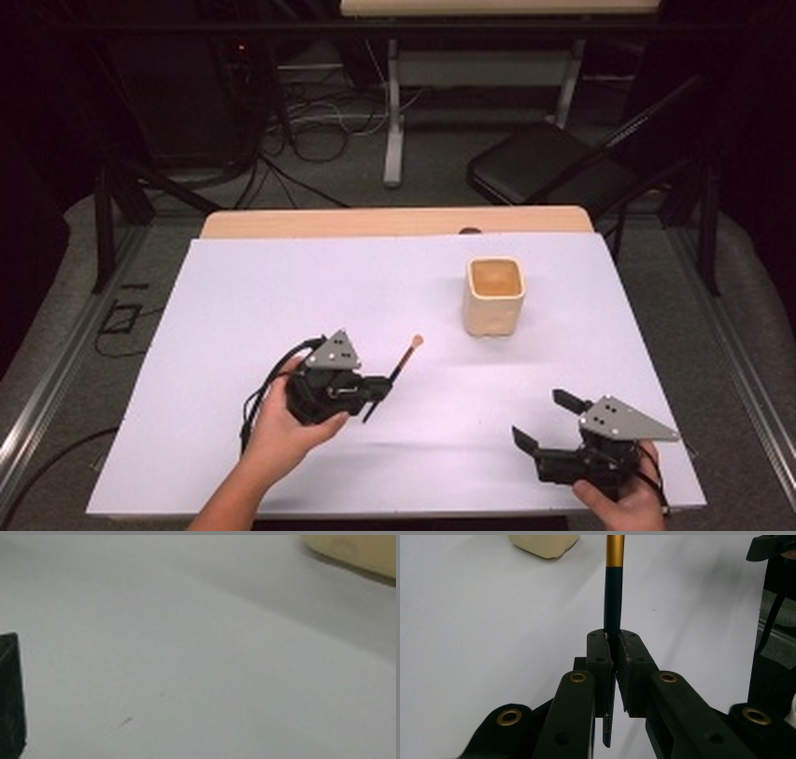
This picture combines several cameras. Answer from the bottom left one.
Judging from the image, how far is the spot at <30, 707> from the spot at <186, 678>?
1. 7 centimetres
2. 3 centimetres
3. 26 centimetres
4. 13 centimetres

1. 7 centimetres

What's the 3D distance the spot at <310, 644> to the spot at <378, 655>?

3 centimetres.

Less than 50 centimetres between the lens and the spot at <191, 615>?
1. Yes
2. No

1. Yes

